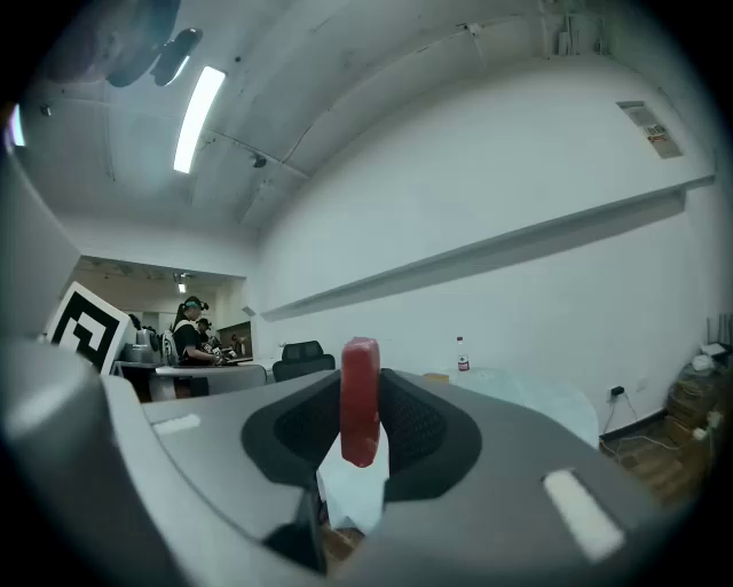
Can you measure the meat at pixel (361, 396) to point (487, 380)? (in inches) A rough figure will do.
Just about 38 inches.

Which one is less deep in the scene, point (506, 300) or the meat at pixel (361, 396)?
The meat at pixel (361, 396) sits closer.

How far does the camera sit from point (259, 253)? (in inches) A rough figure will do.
About 111 inches from the camera.

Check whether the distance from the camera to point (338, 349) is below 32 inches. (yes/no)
no

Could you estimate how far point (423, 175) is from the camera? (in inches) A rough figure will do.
It's roughly 43 inches from the lens.

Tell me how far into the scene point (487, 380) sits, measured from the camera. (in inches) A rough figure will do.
Looks like 28 inches.

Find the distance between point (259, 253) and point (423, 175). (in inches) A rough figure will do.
That's roughly 115 inches.

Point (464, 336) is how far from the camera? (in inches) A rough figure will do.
40 inches or so.

